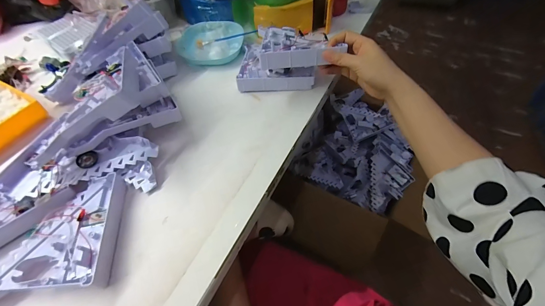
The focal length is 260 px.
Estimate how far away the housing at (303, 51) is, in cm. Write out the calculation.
Opposite edges: (259, 50), (348, 48)
Physical size ≈ 14.2 cm
Size in pixels = √((348 - 259)² + (50 - 48)²) = 89 px
Distance from the camera = focal length × physical size / size in pixels = 260 × 14.2 / 89 = 41.5 cm
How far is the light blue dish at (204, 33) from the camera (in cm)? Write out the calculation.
Opposite edges: (175, 44), (242, 44)
Physical size ≈ 14.2 cm
Size in pixels = 242 - 175 = 67 px
Distance from the camera = focal length × physical size / size in pixels = 260 × 14.2 / 67 = 55.1 cm
